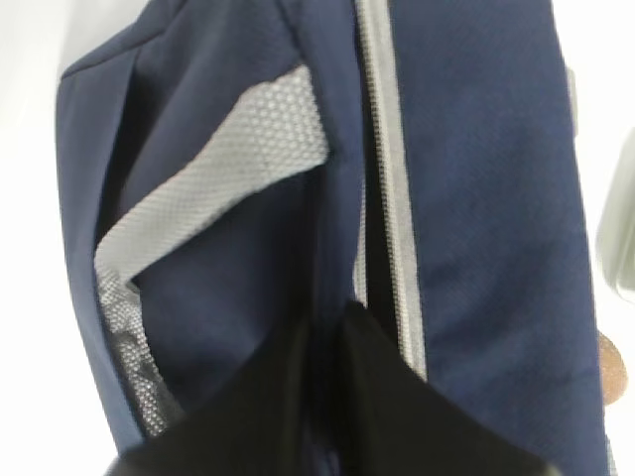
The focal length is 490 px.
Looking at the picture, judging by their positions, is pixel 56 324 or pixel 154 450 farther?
pixel 56 324

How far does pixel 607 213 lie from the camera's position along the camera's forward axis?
0.414 metres

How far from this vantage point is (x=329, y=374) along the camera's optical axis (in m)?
0.109

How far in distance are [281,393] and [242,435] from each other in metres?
0.014

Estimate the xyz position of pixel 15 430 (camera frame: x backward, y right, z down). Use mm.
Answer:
(-300, -185, 128)

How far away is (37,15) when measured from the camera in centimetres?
28.9

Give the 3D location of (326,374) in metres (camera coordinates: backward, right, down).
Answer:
(-0.109, 0.002, 0.034)

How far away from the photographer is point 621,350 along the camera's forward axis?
1.400 ft

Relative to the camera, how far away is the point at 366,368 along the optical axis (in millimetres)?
86

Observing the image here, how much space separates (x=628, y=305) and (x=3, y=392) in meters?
0.475

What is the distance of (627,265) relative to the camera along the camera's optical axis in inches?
16.22

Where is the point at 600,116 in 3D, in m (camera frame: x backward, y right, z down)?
(-0.401, 0.231, -0.086)

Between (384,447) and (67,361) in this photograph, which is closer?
(384,447)

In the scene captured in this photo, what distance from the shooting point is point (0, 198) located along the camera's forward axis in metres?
0.290

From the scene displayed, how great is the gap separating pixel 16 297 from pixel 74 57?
0.488 feet

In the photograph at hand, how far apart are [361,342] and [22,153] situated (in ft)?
0.906

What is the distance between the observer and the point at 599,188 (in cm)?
40.8

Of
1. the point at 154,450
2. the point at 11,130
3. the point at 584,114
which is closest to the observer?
the point at 154,450

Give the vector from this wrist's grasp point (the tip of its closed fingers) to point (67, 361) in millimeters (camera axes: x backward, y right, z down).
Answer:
(-186, -157, 55)

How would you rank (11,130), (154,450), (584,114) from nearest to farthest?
1. (154,450)
2. (11,130)
3. (584,114)

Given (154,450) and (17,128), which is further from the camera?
(17,128)

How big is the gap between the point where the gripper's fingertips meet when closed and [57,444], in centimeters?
27.2

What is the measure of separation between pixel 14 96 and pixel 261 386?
11.32 inches

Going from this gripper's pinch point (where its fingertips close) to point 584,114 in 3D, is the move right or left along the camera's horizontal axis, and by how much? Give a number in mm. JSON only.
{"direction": "right", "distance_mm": 214}

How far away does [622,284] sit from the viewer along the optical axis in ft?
1.371

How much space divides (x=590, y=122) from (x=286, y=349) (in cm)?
39.8

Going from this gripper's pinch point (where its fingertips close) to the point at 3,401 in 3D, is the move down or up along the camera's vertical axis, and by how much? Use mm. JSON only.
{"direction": "down", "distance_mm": 77}
